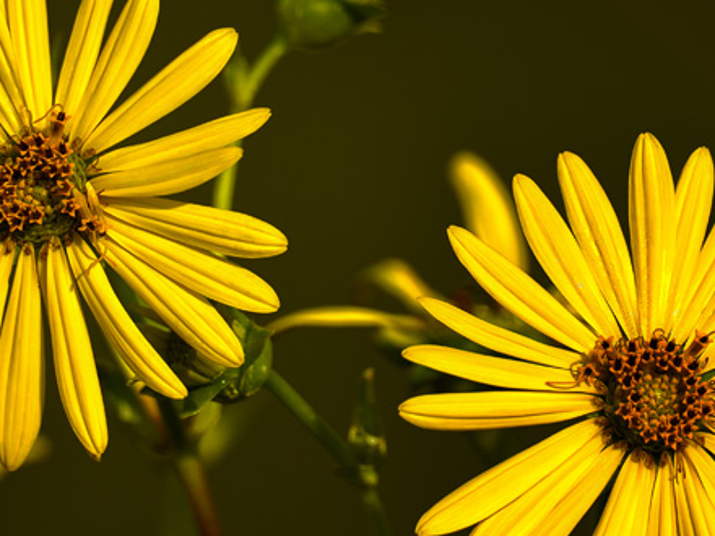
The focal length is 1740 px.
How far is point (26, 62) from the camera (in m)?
0.248
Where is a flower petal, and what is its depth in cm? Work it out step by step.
Location: (18, 369)
Edge pixels: (12, 470), (28, 252)
Span in pixels = sqrt((28 - 12)^2 + (470 - 252)^2) = 219 px
Real span: about 3.1 cm
Depth = focal length * real span / span in pixels = 1740 * 3.1 / 219 = 24.6 cm
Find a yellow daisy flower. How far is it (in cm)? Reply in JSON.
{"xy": [663, 408], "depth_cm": 24.2}
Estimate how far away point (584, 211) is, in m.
0.242
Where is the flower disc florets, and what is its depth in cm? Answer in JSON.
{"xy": [652, 392], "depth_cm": 24.0}
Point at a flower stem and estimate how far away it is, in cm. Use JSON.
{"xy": [376, 527], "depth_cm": 24.6}
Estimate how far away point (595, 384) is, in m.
0.249
